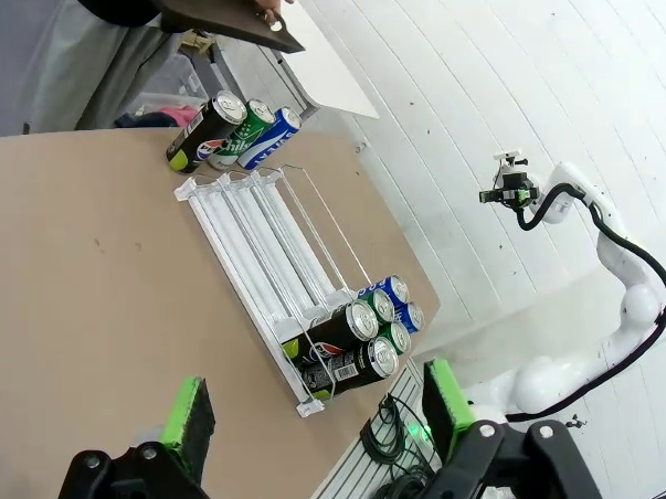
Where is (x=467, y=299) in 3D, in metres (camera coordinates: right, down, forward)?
(0.725, 0.269, 2.065)

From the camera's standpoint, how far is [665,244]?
1527 millimetres

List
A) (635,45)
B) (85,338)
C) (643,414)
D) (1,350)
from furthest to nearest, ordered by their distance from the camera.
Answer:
(643,414)
(635,45)
(85,338)
(1,350)

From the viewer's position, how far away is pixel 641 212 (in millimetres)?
1574

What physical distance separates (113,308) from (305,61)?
1.15 meters

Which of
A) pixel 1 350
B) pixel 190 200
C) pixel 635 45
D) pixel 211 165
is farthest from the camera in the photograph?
pixel 635 45

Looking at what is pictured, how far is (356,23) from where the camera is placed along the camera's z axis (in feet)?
6.67

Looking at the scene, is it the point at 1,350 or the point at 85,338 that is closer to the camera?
the point at 1,350

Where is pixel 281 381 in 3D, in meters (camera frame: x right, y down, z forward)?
(-0.073, 0.187, 0.545)

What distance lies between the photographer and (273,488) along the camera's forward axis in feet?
1.45

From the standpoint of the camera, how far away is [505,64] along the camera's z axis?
1752mm

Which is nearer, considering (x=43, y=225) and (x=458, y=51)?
(x=43, y=225)

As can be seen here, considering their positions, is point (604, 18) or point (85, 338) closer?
point (85, 338)

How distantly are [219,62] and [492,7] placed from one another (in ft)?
5.85

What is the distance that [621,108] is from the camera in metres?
1.54

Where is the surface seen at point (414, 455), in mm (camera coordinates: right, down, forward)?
(216, 539, 942)

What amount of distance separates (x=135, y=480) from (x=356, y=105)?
1.53 meters

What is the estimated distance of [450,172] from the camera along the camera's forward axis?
6.530 feet

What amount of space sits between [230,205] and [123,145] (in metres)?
0.20

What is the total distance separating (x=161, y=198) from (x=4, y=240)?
0.24m

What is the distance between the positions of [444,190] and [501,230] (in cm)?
36.3

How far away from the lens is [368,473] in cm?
79.2

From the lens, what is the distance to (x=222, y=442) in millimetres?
426
